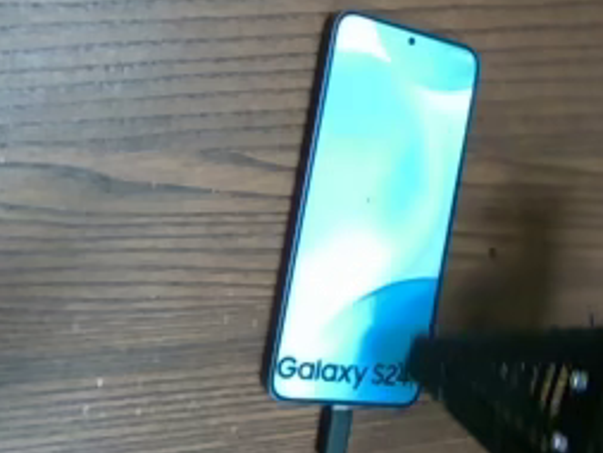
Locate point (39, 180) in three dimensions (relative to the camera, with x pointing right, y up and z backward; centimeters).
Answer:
(-9.0, 1.6, -26.0)

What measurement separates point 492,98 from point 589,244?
0.318 ft

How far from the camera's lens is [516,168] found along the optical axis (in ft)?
1.208

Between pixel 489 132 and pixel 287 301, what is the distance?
126 millimetres

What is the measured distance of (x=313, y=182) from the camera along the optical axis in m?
0.306

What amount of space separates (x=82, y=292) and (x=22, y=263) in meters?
0.024

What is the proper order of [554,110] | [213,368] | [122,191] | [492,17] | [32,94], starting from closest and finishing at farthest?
[32,94]
[122,191]
[213,368]
[492,17]
[554,110]

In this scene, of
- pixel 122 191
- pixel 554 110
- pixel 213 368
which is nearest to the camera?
pixel 122 191

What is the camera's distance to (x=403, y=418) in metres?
0.353

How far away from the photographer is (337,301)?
318 millimetres

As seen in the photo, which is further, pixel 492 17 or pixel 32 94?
pixel 492 17

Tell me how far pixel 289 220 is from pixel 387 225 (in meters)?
0.043

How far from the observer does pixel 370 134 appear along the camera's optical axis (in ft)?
1.036

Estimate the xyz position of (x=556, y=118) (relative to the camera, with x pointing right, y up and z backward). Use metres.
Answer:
(0.121, 0.052, -0.378)

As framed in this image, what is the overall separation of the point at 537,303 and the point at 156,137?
0.209 metres

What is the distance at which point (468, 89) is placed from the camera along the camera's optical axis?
1.102 feet

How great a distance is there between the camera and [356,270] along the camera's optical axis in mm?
320

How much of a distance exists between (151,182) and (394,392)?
13.9 cm

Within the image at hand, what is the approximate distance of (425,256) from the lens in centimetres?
33.6

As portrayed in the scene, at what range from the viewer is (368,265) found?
32.3 centimetres

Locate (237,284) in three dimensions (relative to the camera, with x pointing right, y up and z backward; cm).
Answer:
(-2.6, -2.2, -30.3)

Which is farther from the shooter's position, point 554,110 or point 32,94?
point 554,110
